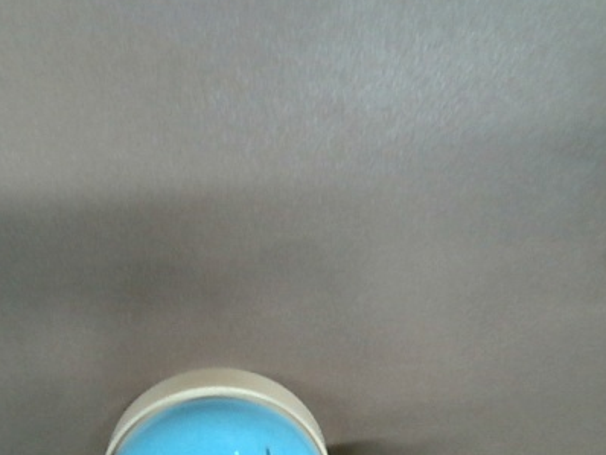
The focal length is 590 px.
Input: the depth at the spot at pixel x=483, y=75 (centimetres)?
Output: Maybe 16.1 centimetres.
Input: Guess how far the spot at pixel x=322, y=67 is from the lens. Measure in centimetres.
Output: Depth: 15.5 centimetres.
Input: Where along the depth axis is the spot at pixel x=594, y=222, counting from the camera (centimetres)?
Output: 16.9 centimetres.
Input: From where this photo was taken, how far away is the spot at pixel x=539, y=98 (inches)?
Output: Approximately 6.4 inches.
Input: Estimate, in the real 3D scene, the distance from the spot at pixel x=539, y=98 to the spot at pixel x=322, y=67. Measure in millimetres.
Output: Looks like 60 millimetres.
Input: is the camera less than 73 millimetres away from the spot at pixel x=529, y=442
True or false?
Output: false
